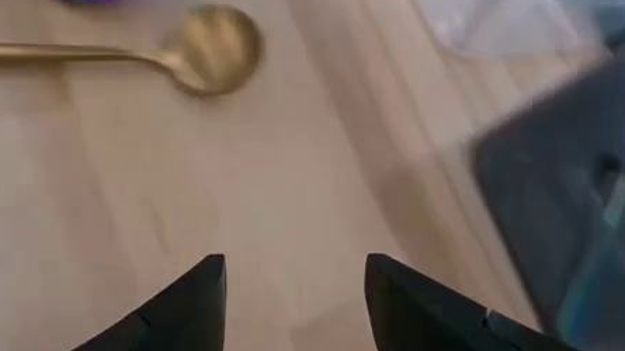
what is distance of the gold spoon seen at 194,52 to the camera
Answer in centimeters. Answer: Approximately 17.2 centimeters.
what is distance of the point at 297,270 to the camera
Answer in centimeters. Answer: Approximately 17.6 centimeters.
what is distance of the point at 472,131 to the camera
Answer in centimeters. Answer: Approximately 26.0 centimeters.
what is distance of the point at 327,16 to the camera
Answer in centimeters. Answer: Approximately 23.6 centimeters.
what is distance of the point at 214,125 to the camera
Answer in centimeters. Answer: Approximately 18.0 centimeters.
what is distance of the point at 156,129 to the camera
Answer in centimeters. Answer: Approximately 16.7 centimeters.
